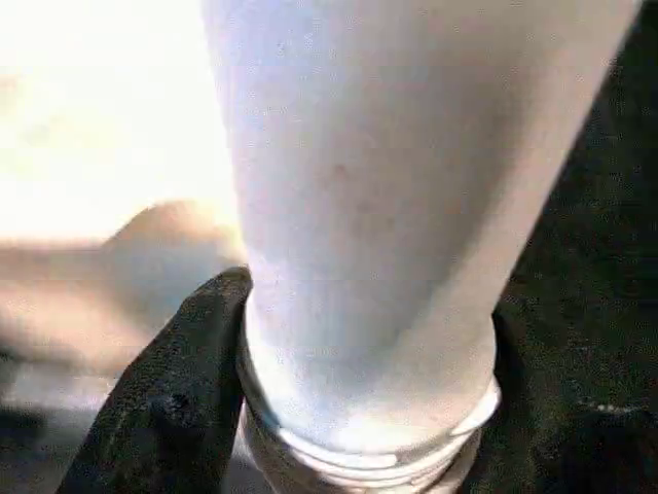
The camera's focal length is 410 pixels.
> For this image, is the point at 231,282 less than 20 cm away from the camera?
Yes.
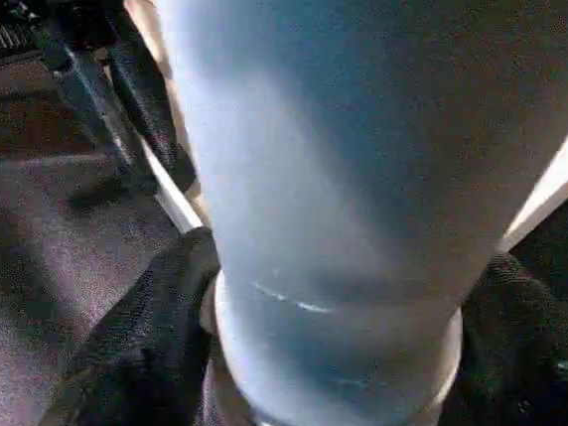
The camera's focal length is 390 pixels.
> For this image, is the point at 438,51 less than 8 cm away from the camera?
Yes.
